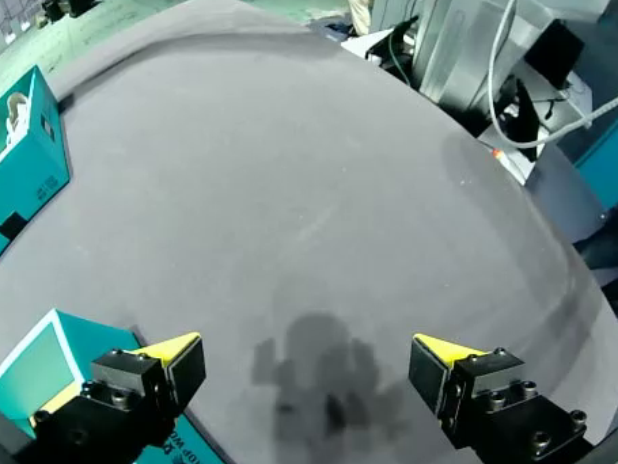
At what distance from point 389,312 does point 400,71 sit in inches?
32.22

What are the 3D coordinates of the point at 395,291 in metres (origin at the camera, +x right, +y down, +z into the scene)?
(0.104, 0.071, 0.330)

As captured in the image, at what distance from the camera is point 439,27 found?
23.29 inches

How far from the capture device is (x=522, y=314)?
319mm

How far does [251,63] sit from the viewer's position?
0.510 m

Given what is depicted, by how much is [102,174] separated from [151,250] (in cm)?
19.1

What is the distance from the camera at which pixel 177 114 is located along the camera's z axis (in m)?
0.441

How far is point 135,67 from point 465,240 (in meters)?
0.780

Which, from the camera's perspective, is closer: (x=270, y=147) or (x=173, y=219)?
(x=173, y=219)

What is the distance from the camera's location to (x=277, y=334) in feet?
1.001

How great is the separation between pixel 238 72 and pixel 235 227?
341 mm

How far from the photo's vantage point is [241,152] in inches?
16.00

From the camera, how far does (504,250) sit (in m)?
0.359

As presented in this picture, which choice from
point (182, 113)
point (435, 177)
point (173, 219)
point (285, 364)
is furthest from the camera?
point (182, 113)

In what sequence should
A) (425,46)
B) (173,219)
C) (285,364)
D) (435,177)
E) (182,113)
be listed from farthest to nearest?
1. (425,46)
2. (182,113)
3. (435,177)
4. (173,219)
5. (285,364)

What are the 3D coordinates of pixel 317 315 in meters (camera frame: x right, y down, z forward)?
(0.009, 0.094, 0.316)

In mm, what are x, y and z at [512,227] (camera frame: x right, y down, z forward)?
(325, -9, 376)

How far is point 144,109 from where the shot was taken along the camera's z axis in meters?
0.449

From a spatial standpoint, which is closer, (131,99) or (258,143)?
(258,143)

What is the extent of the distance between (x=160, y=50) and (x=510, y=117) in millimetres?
1154

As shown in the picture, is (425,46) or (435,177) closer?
(435,177)

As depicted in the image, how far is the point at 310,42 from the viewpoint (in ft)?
1.813

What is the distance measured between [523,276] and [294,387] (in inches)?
14.24
